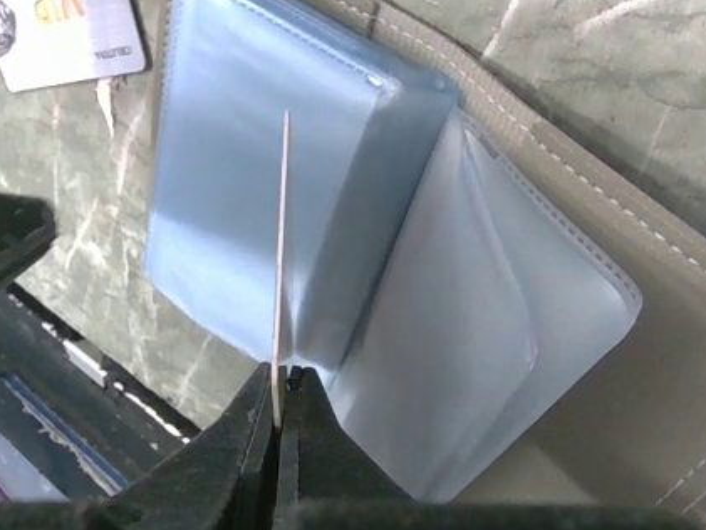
depth order the card holder seen at (x=664, y=376) vs the sleeves seen at (x=262, y=141) - farther: sleeves
the card holder seen at (x=664, y=376) ↔ the sleeves seen at (x=262, y=141) distance (centimeters): 9.3
camera-to-pixel (x=456, y=386) distance (centimeters): 14.3
range to pixel (x=280, y=262) (centimeters): 16.0
pixel (x=128, y=430) farther than pixel (x=690, y=381) by (centimeters): 17.2
